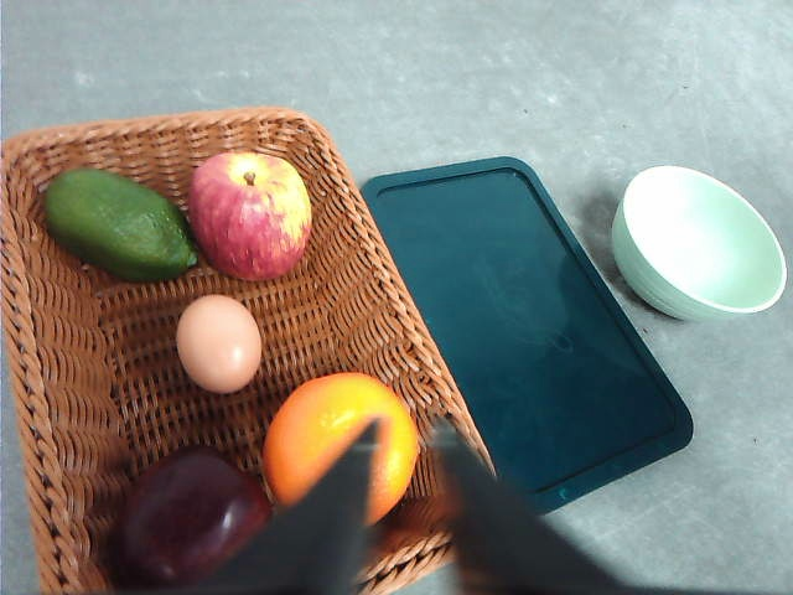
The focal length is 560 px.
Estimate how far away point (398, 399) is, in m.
0.292
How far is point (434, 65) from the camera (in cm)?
55.4
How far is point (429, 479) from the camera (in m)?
0.299
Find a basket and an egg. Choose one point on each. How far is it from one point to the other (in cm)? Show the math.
Basket: at (74, 408), depth: about 27.1 cm
Egg: at (218, 342), depth: about 29.9 cm
Offset in the image plane: about 6.6 cm
Depth offset = 29.9 - 27.1 = 2.8 cm
Distance = sqrt(offset in the image plane^2 + depth offset^2) = sqrt(6.6^2 + 2.8^2) = 7.2 cm
